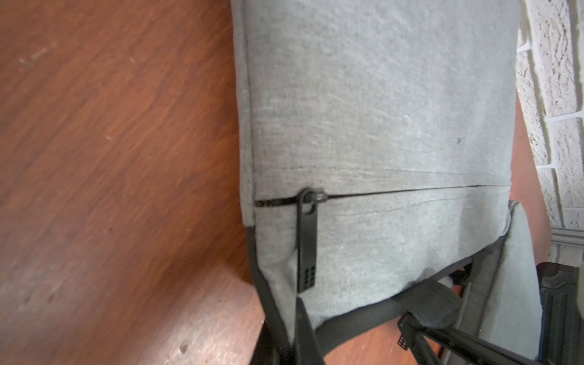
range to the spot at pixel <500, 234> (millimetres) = 263
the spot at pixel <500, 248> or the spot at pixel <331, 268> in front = spot at pixel <331, 268>
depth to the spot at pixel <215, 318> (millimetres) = 110
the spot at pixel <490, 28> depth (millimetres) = 186
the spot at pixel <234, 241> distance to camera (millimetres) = 114
